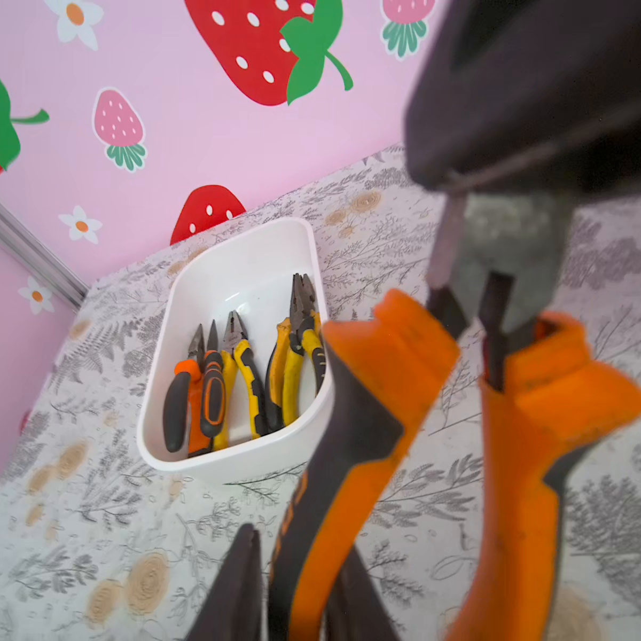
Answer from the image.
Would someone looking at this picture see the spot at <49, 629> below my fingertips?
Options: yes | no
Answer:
yes
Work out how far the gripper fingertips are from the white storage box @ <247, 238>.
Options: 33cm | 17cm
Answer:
33cm
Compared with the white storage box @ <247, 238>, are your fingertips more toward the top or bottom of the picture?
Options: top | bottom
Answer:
bottom
